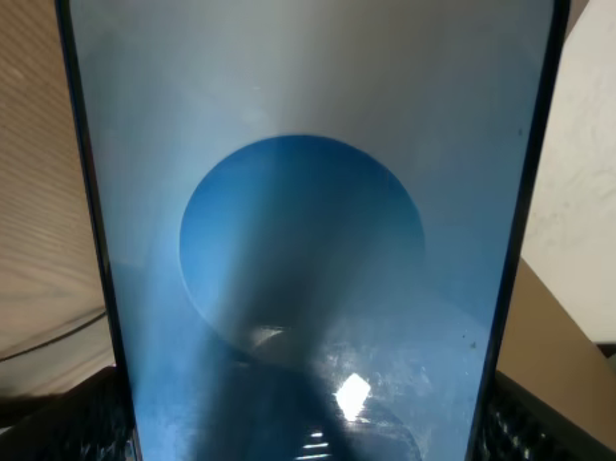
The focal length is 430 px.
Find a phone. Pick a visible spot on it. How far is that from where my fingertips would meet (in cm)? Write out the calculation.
Where the fingertips would meet: at (302, 392), depth ≈ 9.5 cm
Phone: at (310, 130), depth ≈ 6.9 cm
Ahead = object depth − fingertip depth = 6.9 − 9.5 = -2.6 cm
Right of the fingertips ≈ 0.2 cm
Down from the fingertips ≈ -5.1 cm
Total distance = √(ahead² + right² + down²) = √((-2.6)² + 0.2² + (-5.1)²) = 5.7 cm
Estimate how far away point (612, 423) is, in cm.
76.7
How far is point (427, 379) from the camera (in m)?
0.08
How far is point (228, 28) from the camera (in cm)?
6.4
